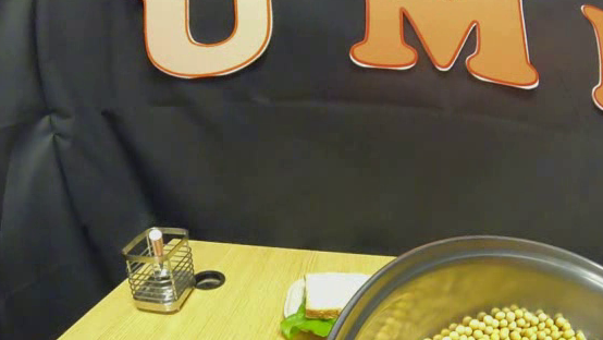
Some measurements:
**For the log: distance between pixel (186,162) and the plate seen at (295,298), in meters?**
Approximately 0.41 meters.

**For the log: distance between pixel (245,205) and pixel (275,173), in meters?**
Approximately 0.10 meters.

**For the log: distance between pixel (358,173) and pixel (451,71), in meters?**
Approximately 0.28 meters.

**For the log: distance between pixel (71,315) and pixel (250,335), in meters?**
Approximately 0.49 meters.

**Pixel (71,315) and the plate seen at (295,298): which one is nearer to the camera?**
The plate seen at (295,298).

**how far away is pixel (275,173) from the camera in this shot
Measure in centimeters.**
Approximately 66 centimeters.

